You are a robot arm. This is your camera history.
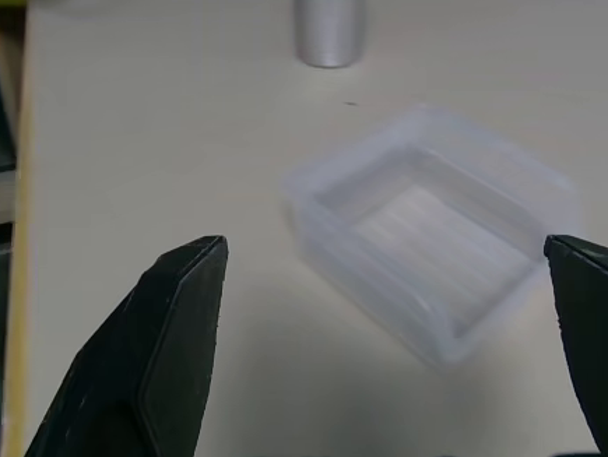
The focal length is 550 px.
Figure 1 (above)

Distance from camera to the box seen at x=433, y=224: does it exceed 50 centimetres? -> no
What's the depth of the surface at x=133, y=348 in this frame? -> Roughly 8.5 centimetres from the viewpoint.
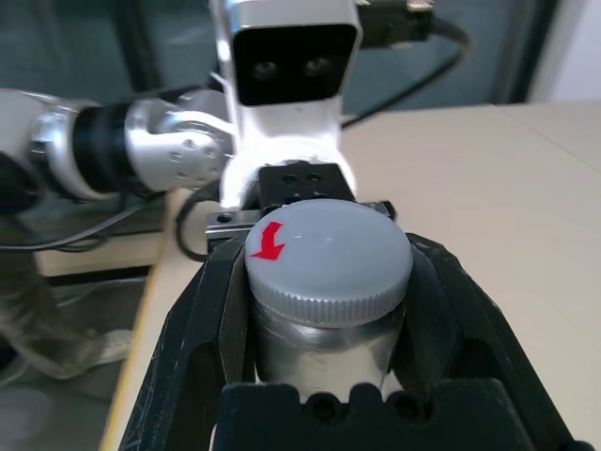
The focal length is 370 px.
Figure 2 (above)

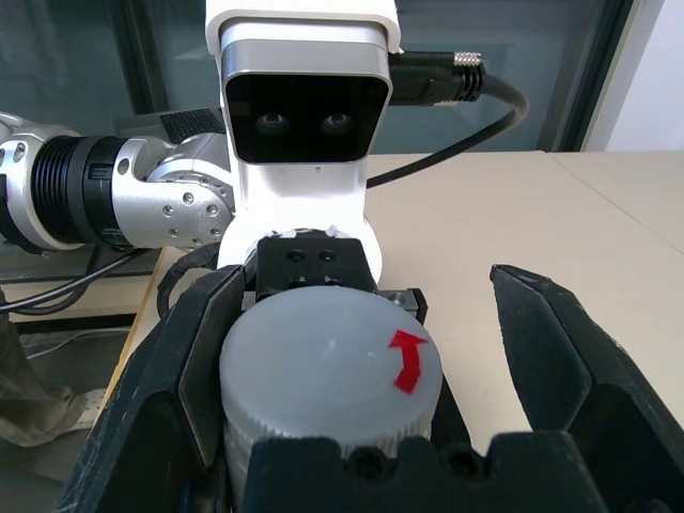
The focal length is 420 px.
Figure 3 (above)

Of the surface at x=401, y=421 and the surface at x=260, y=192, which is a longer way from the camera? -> That's the surface at x=260, y=192.
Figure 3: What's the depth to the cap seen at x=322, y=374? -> 9.3 centimetres, roughly.
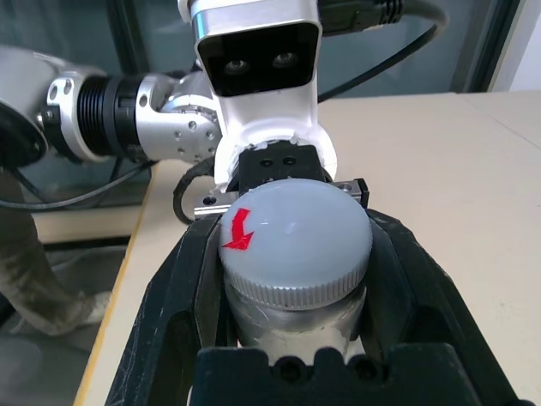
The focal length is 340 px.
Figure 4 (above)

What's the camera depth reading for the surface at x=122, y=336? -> Estimated at 27.2 centimetres.
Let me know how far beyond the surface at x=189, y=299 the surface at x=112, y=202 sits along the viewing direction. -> It's 121.5 centimetres deeper.
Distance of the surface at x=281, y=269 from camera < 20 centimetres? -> yes
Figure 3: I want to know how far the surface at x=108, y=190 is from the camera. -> Depth: 20.9 centimetres.
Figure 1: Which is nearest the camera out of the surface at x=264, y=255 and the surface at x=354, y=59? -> Should be the surface at x=264, y=255.
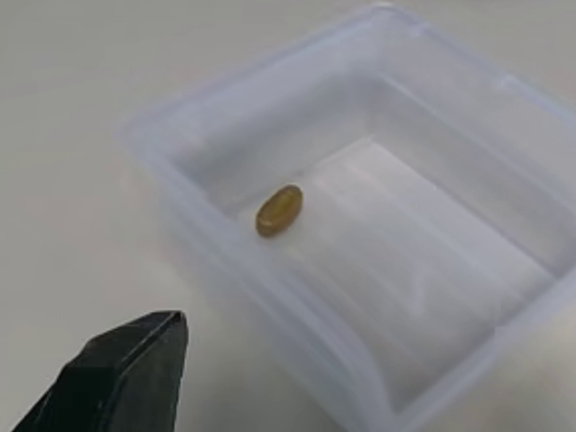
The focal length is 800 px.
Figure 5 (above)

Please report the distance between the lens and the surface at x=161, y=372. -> I'd say 11.1 centimetres.
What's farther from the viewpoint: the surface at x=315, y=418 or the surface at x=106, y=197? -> The surface at x=106, y=197 lies farther out.
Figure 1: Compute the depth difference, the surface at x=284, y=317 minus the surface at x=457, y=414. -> Looks like 4.3 centimetres.
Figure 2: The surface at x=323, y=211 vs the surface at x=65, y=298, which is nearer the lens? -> The surface at x=323, y=211 is nearer the lens.
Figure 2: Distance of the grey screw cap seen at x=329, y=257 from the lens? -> About 11.0 centimetres.
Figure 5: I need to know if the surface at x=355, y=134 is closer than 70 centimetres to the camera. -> yes
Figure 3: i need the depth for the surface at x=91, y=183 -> Approximately 20.9 centimetres.
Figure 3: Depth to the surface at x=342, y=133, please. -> Looks like 14.1 centimetres.
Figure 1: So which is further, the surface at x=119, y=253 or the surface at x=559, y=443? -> It would be the surface at x=119, y=253.
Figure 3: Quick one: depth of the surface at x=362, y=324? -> It's roughly 10.5 centimetres from the lens.
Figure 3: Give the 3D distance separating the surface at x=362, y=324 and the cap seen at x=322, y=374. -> It's about 1.8 centimetres.
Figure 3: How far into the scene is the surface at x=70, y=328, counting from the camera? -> Around 115.7 centimetres.
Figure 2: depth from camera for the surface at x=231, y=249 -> Roughly 11.1 centimetres from the viewpoint.
